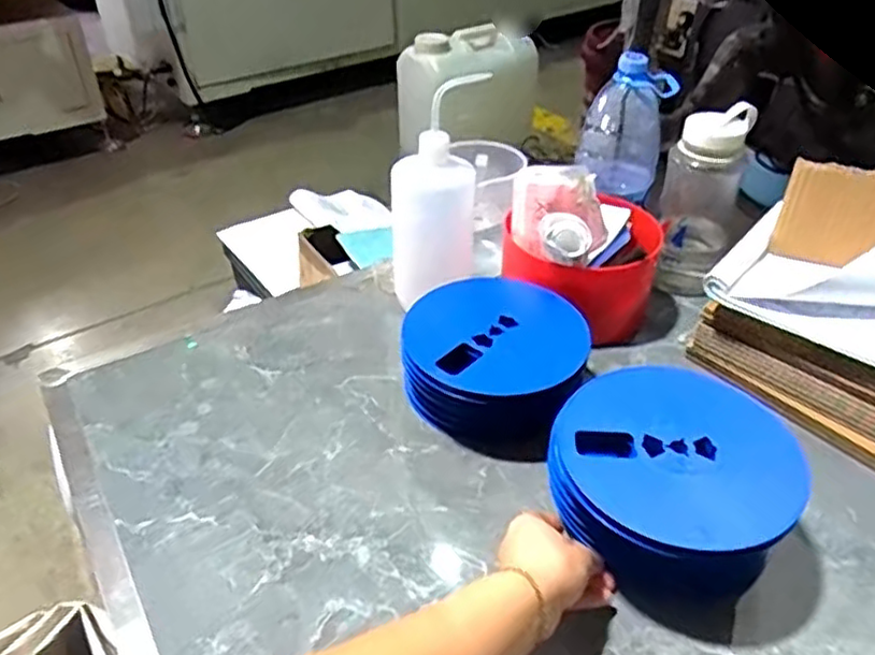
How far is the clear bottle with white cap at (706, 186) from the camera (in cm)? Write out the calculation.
Endpoints: (735, 103), (691, 296)
Actual span: about 23.0 cm
Span in pixels = sqrt((735 - 691)^2 + (296 - 103)^2) = 198 px
Focal length: about 710 px
Distance = focal length * actual span / span in pixels = 710 * 23.0 / 198 = 82.5 cm
